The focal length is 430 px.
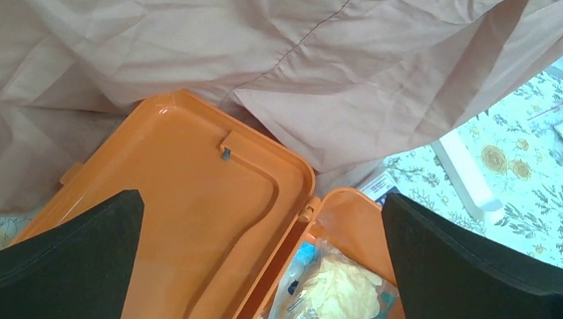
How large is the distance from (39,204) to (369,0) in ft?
1.04

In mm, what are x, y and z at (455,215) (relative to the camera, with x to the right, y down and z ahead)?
(201, 65, 501)

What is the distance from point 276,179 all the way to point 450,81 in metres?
0.16

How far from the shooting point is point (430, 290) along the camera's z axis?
109mm

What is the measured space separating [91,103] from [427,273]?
0.36m

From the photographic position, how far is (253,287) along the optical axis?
11.74 inches

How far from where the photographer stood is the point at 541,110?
60.2 centimetres

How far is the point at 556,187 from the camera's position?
0.56 metres

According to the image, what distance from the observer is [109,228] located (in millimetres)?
117

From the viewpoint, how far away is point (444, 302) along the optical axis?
0.333ft

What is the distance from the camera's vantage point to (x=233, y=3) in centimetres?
24.0

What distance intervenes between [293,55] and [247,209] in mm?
125

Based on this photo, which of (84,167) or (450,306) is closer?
(450,306)

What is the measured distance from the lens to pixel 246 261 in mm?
313

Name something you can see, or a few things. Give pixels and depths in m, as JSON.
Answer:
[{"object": "packets", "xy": [334, 303], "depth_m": 0.401}, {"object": "lid", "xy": [175, 233], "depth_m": 0.325}]

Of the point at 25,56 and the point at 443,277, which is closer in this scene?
the point at 443,277

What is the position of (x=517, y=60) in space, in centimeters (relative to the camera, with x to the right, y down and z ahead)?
(16.6, -7.0, 30.1)

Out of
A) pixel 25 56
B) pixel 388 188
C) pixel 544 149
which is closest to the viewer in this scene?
pixel 25 56
